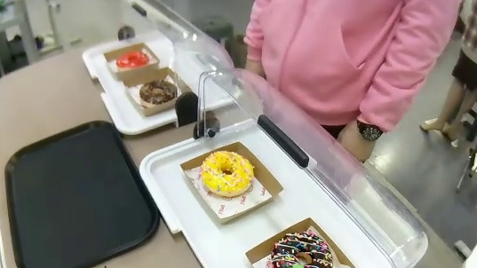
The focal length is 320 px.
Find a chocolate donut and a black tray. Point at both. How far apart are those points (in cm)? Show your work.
Chocolate donut: pixel (303, 246), depth ≈ 45.8 cm
Black tray: pixel (82, 208), depth ≈ 54.6 cm
Difference in the image plane ≈ 37.5 cm
Depth difference = 54.6 − 45.8 = 8.8 cm
Distance = √(difference in the image plane² + depth difference²) = √(37.5² + 8.8²) = 38.5 cm
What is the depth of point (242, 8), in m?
2.171
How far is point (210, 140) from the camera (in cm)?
64.0
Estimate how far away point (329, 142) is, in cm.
40.7
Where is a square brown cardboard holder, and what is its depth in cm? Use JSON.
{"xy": [269, 183], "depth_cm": 56.5}
